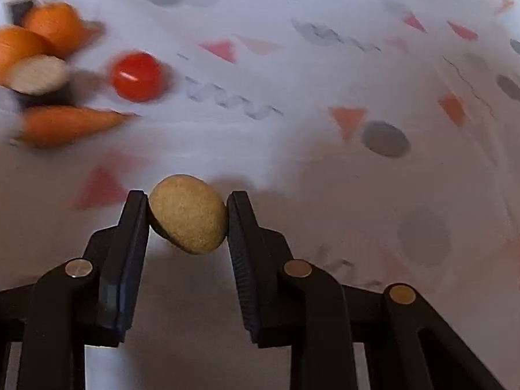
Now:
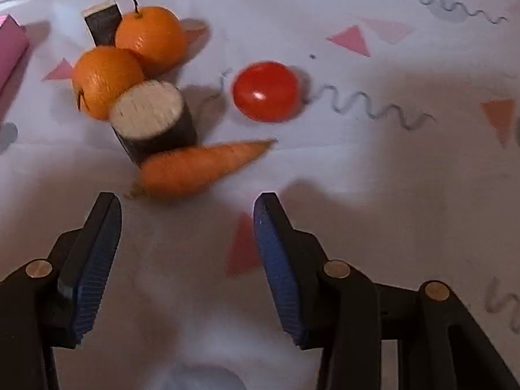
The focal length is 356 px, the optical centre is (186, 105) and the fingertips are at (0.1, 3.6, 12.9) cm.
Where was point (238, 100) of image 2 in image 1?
[113, 81]
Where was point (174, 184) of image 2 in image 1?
[45, 132]
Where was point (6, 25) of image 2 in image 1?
out of view
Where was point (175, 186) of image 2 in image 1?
[45, 134]
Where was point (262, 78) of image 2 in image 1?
[132, 64]
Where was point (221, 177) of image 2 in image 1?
[86, 134]
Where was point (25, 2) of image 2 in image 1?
out of view
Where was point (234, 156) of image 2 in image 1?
[99, 119]
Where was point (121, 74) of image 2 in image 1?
[24, 48]
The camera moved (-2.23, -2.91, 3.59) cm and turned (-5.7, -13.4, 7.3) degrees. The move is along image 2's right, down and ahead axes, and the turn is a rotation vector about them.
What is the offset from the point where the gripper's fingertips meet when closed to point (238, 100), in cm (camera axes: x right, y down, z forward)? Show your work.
In image 1: (113, 81)
Lens distortion: small
With the camera's turn undone = (113, 81) rotated by (5.7, 13.4, -7.3) degrees = (192, 50)
Disparity in y = 50 − 100 = -50 px
Pixels from centre = 50 − 105 = -55 px
Depth = (focal length × move down − pixels from centre × move ahead) / disparity = (356 × (-2.91) − (-55) × 3.59) / (-50) = (-1035.96 − (-197.45)) / (-50) = -838.51 / (-50) = 16.8 cm
Right of the camera = (x − centre x) × depth / focal length = (238 − 186) × 16.8 / 356 = 2.5 cm
Down from the camera = (y − centre y) × depth / focal length = (100 − 105) × 16.8 / 356 = -0.2 cm
Offset = (right, down, depth) − fingertips = (2.5, -0.2, 16.8) − (0.1, 3.6, 12.9) = (2.4, -3.8, 3.9) cm
Between the fingers? no
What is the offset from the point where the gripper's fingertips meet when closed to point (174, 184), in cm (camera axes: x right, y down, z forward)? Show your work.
In image 1: (45, 132)
Lens distortion: small
With the camera's turn undone = (45, 132) rotated by (5.7, 13.4, -7.3) degrees = (137, 107)
Disparity in y = 107 − 184 = -77 px
Pixels from centre = 107 − 105 = 2 px
Depth = (focal length × move down − pixels from centre × move ahead) / disparity = (356 × (-2.91) − 2 × 3.59) / (-77) = (-1035.96 − 7.18) / (-77) = -1043.14 / (-77) = 13.5 cm
Right of the camera = (x − centre x) × depth / focal length = (174 − 186) × 13.5 / 356 = -0.5 cm
Down from the camera = (y − centre y) × depth / focal length = (184 − 105) × 13.5 / 356 = 3.0 cm
Offset = (right, down, depth) − fingertips = (-0.5, 3.0, 13.5) − (0.1, 3.6, 12.9) = (-0.6, -0.6, 0.6) cm
Between the fingers? maybe
